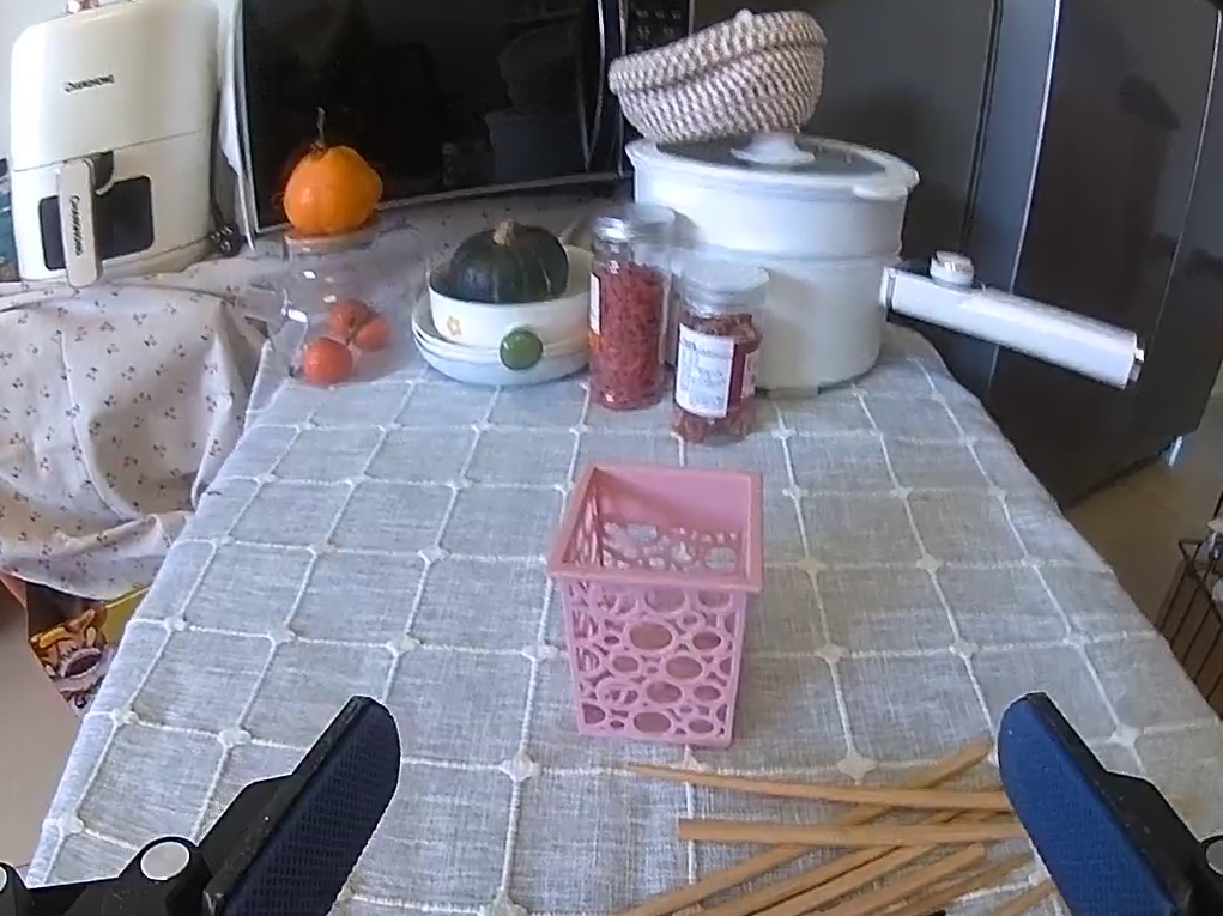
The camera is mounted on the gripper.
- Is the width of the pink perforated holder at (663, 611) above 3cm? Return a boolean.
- true
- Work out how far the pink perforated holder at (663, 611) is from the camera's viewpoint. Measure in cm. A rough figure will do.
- 27cm
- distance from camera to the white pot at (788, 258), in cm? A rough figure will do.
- 50cm
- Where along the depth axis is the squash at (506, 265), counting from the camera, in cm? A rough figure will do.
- 54cm
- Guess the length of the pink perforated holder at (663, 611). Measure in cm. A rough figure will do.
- 12cm
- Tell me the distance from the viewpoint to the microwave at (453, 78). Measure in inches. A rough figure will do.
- 22in
